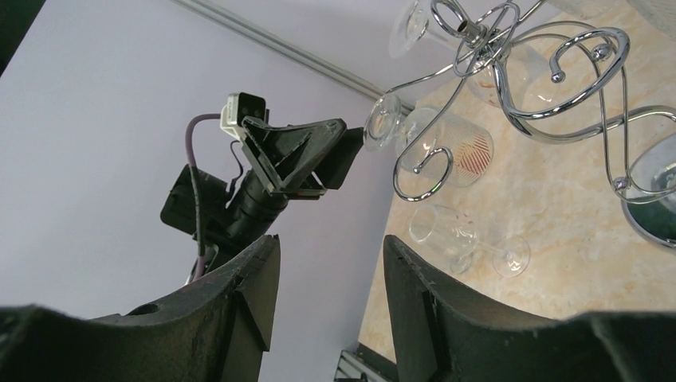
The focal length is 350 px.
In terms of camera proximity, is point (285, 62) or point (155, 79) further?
point (285, 62)

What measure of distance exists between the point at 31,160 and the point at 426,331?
0.902 metres

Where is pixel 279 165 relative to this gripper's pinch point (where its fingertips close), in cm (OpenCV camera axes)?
(-5.4, -4.8, 19.4)

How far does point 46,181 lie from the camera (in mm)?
704

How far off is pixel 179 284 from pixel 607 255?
79.2cm

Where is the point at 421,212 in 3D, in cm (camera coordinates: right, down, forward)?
(12.0, 2.8, 50.0)

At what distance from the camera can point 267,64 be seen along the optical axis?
0.925 meters

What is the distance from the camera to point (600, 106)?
48.5 centimetres

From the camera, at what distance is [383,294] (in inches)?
33.06

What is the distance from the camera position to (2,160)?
680 millimetres

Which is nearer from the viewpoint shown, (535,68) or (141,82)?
(535,68)

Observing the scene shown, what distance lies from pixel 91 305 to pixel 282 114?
61.6 centimetres

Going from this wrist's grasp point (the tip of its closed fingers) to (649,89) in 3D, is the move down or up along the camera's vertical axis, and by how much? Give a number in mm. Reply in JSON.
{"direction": "up", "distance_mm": 156}

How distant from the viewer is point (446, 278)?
0.095 m

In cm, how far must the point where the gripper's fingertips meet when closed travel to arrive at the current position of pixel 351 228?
82.6

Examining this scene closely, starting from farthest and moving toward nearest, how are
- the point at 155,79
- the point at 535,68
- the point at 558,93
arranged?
the point at 155,79, the point at 535,68, the point at 558,93

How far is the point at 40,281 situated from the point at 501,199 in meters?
0.902

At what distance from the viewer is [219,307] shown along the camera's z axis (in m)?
0.075

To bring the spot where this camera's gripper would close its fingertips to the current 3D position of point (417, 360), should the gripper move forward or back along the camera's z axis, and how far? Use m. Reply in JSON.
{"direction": "back", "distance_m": 0.062}

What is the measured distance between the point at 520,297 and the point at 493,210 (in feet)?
0.535

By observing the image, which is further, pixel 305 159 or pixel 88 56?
pixel 88 56

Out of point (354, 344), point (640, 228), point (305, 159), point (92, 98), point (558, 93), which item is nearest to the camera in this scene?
point (305, 159)

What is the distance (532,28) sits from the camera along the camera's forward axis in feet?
2.186

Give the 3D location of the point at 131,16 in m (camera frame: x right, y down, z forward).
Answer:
(-0.486, -0.417, 0.802)

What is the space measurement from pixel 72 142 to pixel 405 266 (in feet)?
2.847

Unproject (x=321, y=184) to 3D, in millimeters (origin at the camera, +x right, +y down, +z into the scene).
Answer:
(-18, -10, 371)

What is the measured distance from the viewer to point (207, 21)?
2.864 ft
